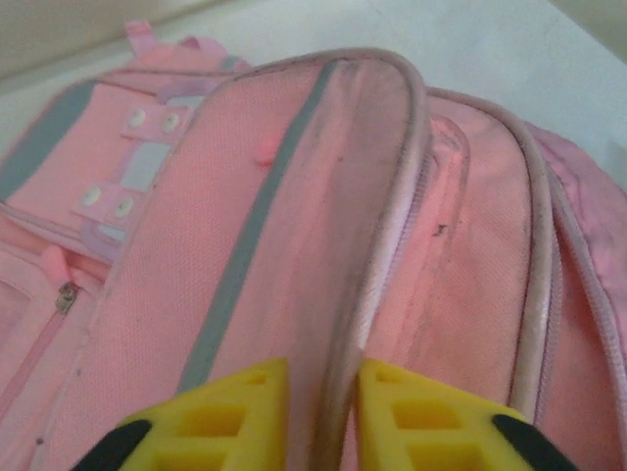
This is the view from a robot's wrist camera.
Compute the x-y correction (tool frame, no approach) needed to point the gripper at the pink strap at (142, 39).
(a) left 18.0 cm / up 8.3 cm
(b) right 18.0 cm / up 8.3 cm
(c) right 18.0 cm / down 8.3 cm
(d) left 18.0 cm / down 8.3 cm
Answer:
(a) left 18.0 cm / up 8.3 cm
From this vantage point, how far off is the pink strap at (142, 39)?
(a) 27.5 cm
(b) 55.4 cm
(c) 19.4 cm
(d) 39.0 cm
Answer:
(d) 39.0 cm
